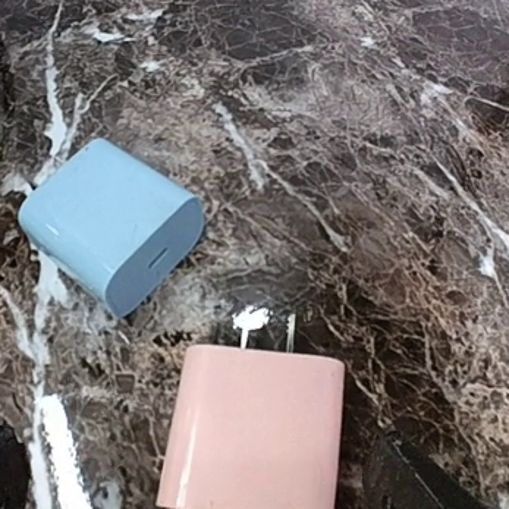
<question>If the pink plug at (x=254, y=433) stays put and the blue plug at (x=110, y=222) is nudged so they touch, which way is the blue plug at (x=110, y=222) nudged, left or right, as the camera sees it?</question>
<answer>right</answer>
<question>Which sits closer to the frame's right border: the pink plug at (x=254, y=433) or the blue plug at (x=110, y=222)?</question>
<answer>the pink plug</answer>
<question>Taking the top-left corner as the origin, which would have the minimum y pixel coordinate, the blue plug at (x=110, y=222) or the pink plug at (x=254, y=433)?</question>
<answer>the blue plug</answer>
